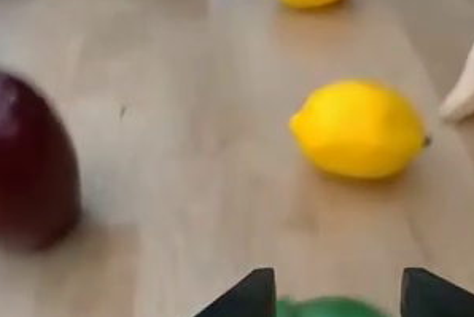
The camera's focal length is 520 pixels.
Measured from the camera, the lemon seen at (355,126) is 25.4 cm away.
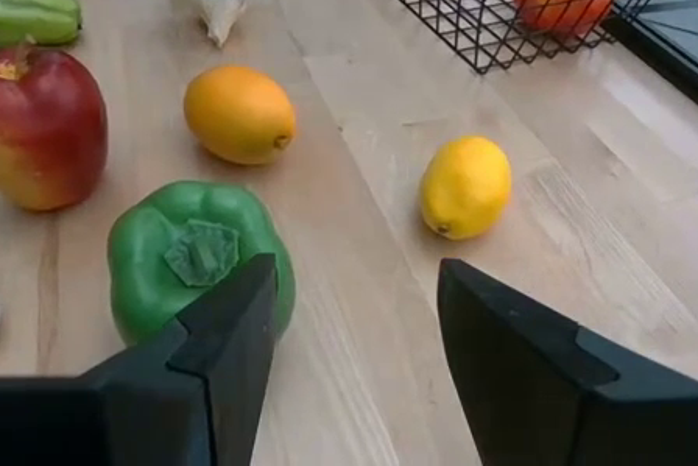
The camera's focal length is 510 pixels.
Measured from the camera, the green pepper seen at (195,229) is 20.2 cm away.
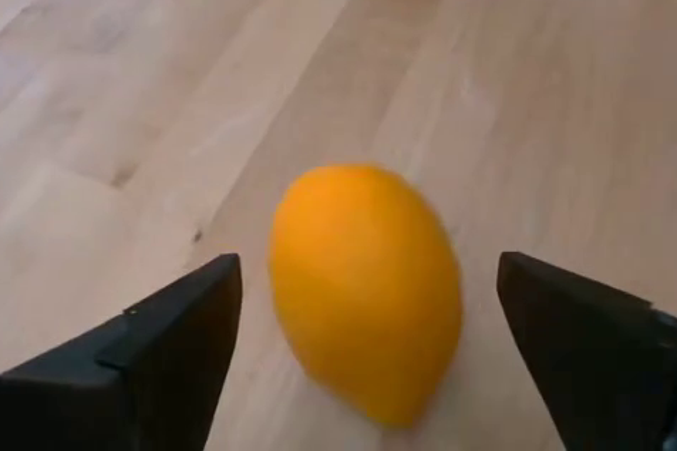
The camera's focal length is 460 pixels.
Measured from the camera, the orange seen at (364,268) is 11.9 cm away.
